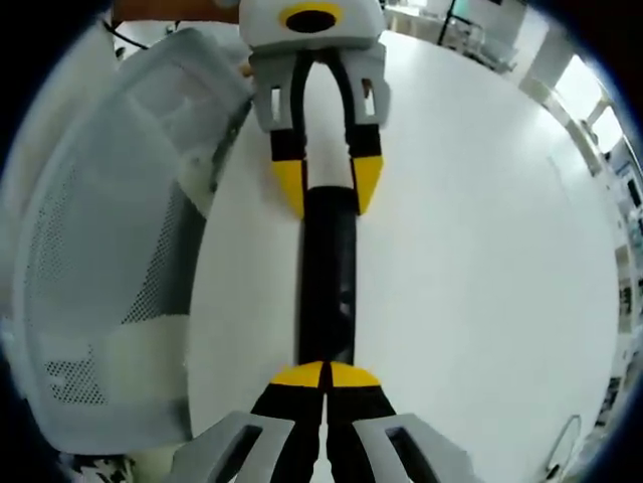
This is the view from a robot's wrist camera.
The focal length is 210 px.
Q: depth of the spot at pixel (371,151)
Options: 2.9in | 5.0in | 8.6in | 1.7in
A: 5.0in
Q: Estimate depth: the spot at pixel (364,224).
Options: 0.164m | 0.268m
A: 0.164m
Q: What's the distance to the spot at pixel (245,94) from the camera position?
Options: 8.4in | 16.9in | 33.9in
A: 8.4in
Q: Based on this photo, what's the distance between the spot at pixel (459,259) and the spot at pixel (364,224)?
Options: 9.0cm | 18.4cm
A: 9.0cm
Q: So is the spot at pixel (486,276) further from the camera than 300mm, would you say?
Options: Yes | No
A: No
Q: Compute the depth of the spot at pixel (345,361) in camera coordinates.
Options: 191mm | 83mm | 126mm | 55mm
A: 126mm
